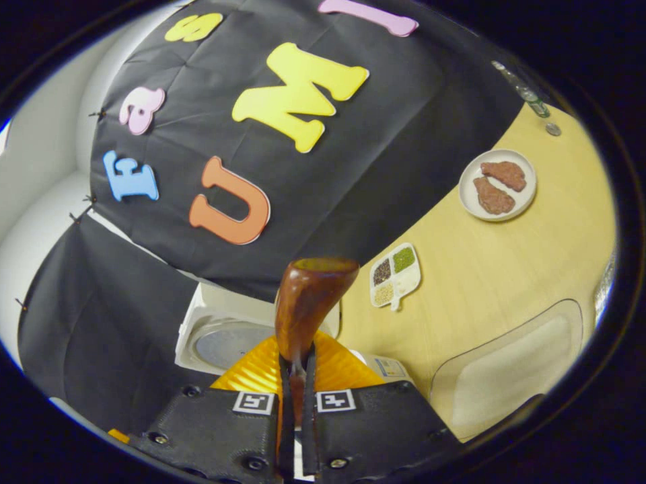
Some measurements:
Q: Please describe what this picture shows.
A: A gripper holds a glossy brown object near a light wooden table set with a few food items, with colorful letters mounted on a black cloth in the background.
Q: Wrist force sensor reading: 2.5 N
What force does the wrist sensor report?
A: The wrist sensor reports a force of 2.5 N.
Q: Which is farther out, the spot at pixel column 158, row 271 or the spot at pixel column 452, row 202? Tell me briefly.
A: The spot at pixel column 158, row 271 is further.
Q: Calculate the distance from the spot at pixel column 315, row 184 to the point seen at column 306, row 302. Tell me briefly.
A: Roughly 589 millimetres in a straight line.
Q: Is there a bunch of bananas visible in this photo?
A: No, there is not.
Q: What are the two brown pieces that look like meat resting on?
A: A round white plate.
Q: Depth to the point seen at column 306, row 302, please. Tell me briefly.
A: It's roughly 84 millimetres from the lens.
